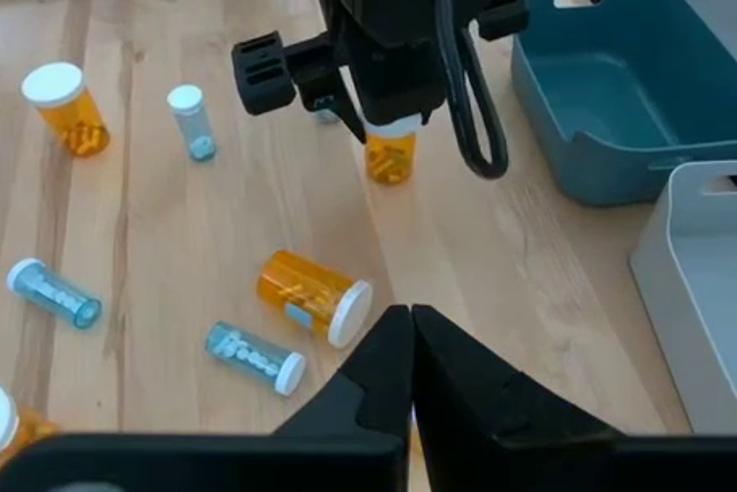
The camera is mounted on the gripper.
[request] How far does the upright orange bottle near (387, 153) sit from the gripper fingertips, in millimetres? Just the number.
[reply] 303
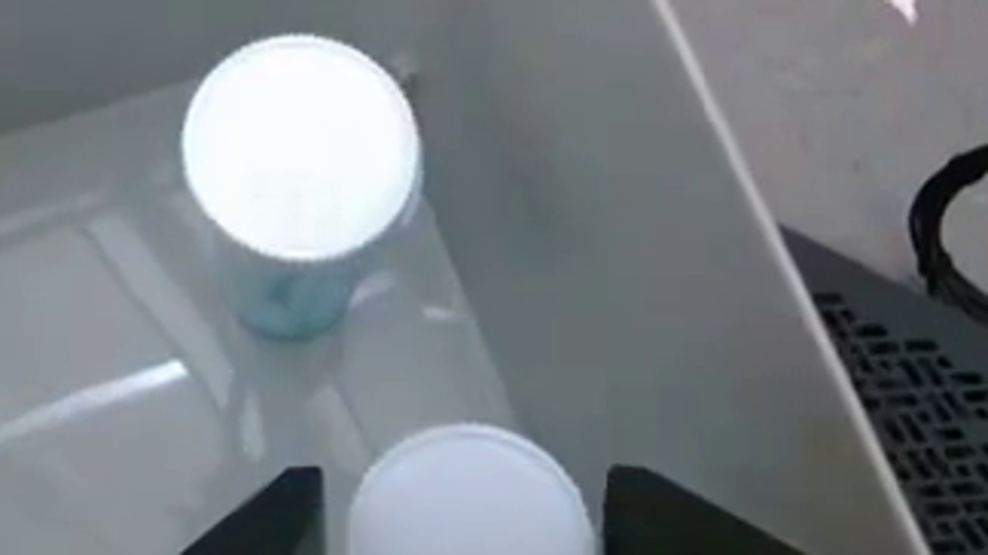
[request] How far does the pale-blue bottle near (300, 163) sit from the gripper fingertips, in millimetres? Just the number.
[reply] 41
